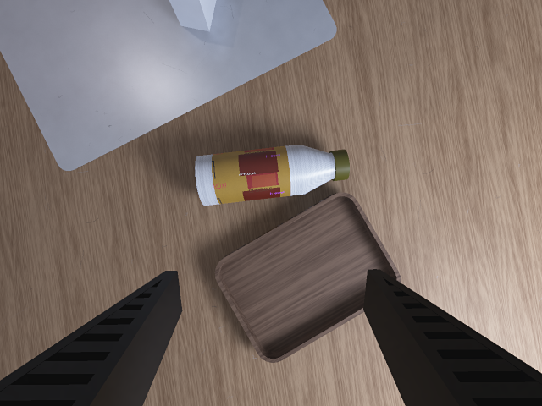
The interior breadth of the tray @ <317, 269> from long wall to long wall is 10.8 centimeters.
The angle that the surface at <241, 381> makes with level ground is 0 deg.
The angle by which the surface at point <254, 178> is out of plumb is 74 deg.
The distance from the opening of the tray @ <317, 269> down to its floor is 1.5 centimeters.
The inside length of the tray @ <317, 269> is 15.4 centimeters.
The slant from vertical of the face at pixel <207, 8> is 0 deg.
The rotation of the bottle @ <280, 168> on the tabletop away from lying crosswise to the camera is 7 deg.
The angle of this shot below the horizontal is 88 deg.
